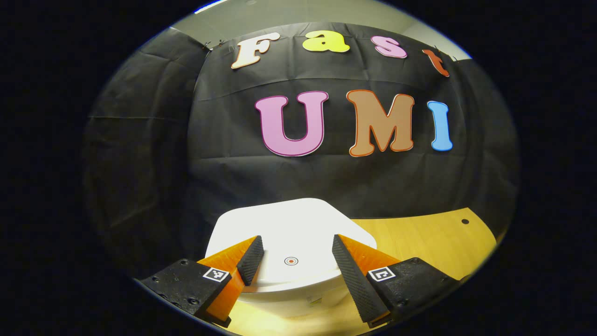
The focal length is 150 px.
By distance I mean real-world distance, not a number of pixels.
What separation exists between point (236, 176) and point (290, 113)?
1.386 feet

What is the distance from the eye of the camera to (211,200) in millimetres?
722

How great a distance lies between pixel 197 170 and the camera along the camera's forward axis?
2.190ft

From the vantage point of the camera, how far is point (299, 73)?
0.51 meters

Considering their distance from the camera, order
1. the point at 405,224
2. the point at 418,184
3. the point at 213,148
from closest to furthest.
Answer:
the point at 405,224 → the point at 418,184 → the point at 213,148

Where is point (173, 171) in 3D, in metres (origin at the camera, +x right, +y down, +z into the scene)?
(-0.569, 0.007, 0.495)

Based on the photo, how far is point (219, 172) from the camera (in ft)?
2.23

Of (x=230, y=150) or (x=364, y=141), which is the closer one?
(x=364, y=141)

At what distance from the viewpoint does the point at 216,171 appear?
0.68 m

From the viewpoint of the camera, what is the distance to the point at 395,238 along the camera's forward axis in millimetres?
388

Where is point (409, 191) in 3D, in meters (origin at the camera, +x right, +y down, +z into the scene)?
(0.531, 0.118, 0.552)

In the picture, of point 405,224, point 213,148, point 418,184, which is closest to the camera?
point 405,224

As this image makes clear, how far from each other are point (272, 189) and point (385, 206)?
0.56 meters

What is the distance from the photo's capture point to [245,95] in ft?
1.91

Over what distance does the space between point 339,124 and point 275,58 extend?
487 millimetres

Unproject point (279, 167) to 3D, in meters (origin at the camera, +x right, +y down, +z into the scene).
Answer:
(-0.086, -0.010, 0.648)

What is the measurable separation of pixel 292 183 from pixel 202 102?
0.70m

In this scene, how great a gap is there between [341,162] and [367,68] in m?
0.50

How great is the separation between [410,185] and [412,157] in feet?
0.52

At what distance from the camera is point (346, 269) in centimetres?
9.0

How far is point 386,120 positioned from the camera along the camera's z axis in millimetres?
485

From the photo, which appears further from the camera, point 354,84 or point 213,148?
point 213,148

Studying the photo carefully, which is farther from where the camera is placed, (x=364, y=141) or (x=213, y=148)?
(x=213, y=148)
